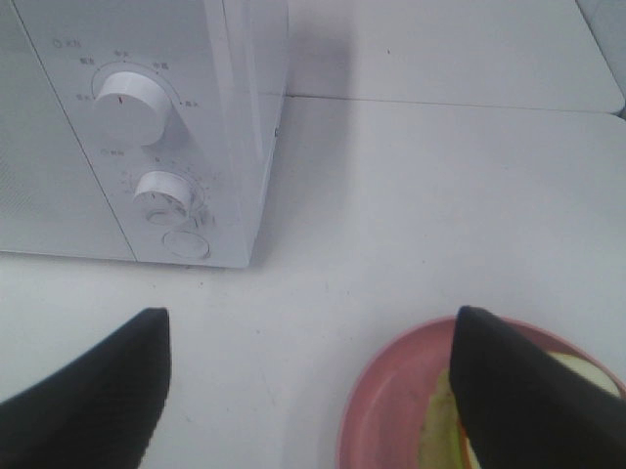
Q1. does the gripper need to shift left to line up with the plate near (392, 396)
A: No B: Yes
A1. A: No

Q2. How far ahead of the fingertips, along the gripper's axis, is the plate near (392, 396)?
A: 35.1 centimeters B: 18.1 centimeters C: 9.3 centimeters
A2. B: 18.1 centimeters

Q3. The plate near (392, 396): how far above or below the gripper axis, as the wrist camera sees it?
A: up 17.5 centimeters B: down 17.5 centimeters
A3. B: down 17.5 centimeters

